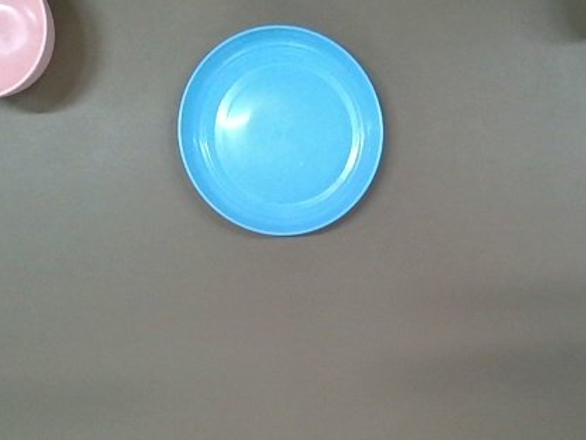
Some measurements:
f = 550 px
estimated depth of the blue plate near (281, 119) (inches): 21
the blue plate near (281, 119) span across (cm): 20
